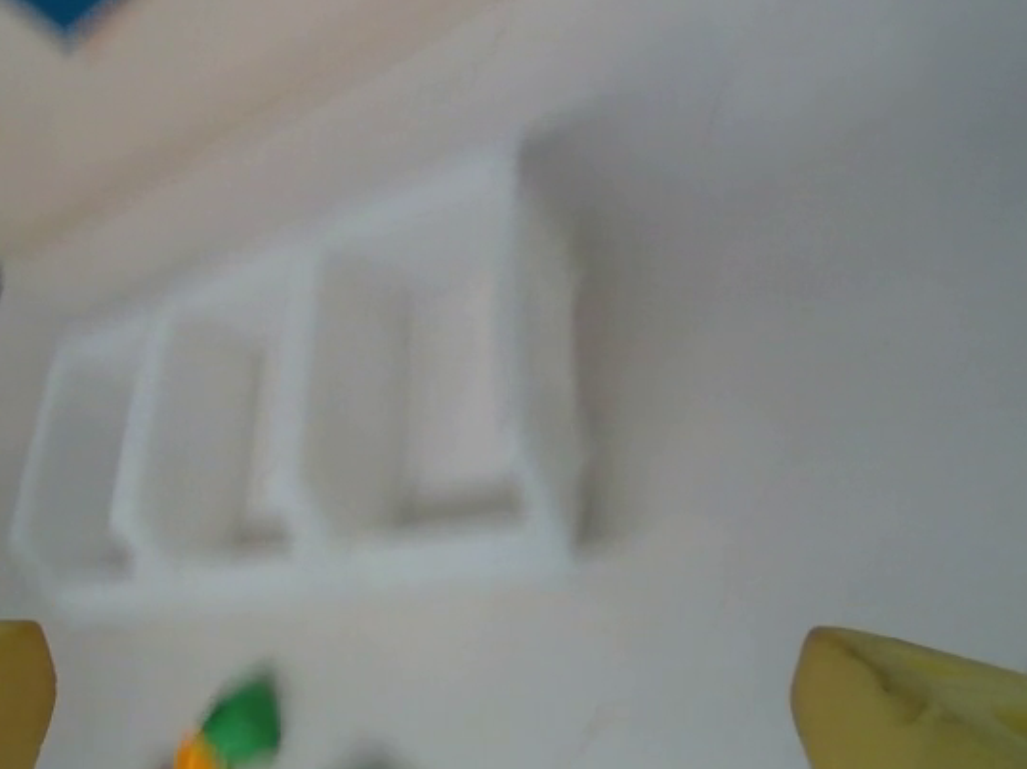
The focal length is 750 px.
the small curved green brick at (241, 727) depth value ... 0.375 m
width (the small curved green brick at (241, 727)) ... 0.038 m
